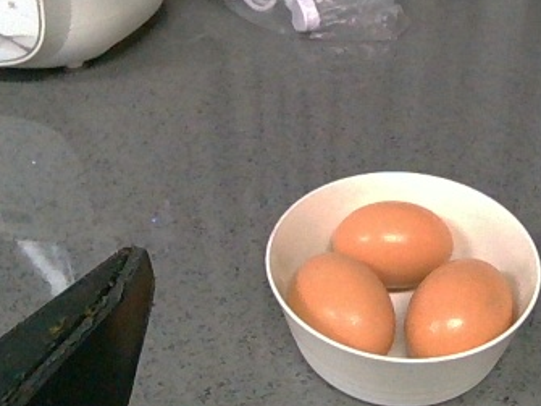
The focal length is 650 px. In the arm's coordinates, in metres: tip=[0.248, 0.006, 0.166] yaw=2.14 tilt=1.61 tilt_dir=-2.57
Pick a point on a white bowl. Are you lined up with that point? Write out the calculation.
White bowl: pixel (486, 232)
Going straight down, the gripper lands: below the picture
Error right in the picture ≈ 0.055 m
Error up in the picture ≈ 0.173 m
Picture right, in the arm's axes = (cos(yaw), sin(yaw)) = (cos(2.14), sin(2.14)) = (-0.539, 0.842)
Picture up, in the arm's axes = (-sin(yaw), cos(yaw)) = (-0.842, -0.539)
Move = error right × picture right + error up × picture up = 0.055 × (-0.539, 0.842) + 0.173 × (-0.842, -0.539) = (-0.175, -0.047) m
Target = tip + move = (0.248, 0.006) + (-0.175, -0.047) = (0.073, -0.041) m
Length of the move = √((-0.175)² + (-0.047)²) = 0.181 m
Lined up (within 0.02 m)? 0.181 ≥ 0.02, so no
